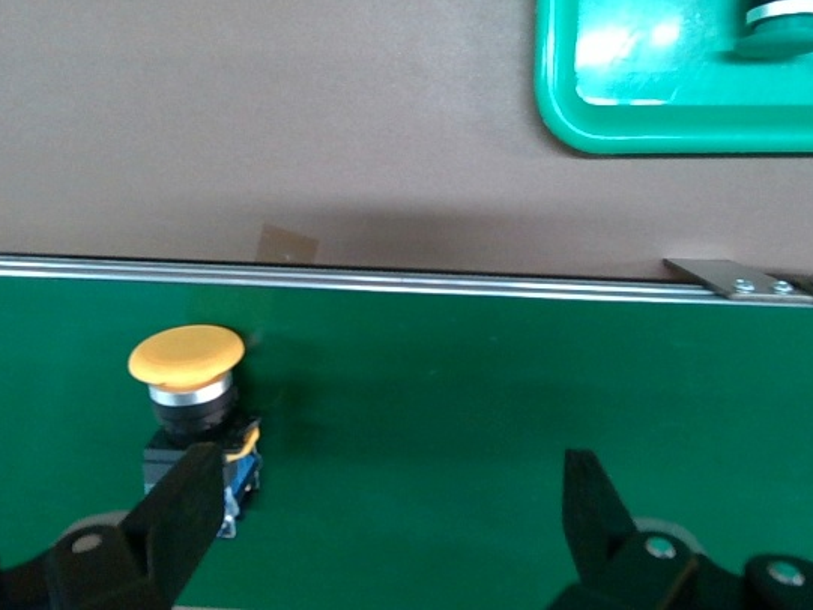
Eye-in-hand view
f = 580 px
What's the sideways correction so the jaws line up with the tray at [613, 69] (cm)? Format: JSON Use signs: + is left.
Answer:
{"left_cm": -9.5}
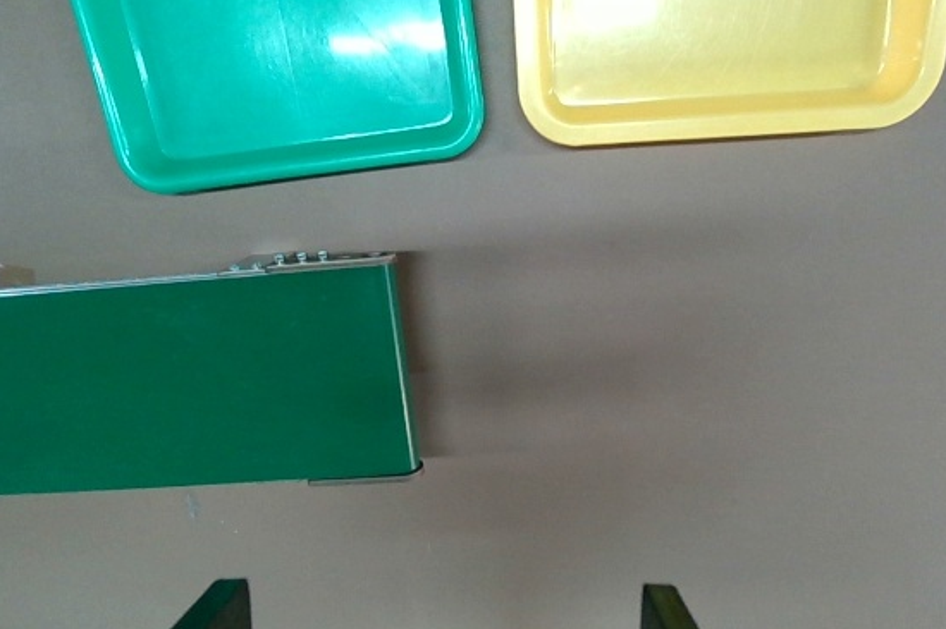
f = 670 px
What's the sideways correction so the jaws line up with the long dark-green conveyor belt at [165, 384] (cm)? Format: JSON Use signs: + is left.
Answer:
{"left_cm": 21.2}
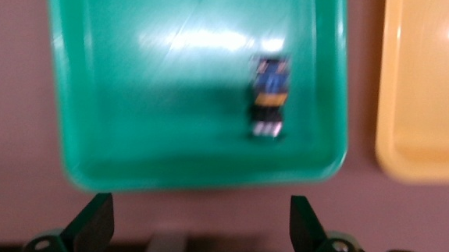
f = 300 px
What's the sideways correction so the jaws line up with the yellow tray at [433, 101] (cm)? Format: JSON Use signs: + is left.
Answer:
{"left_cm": -21.6}
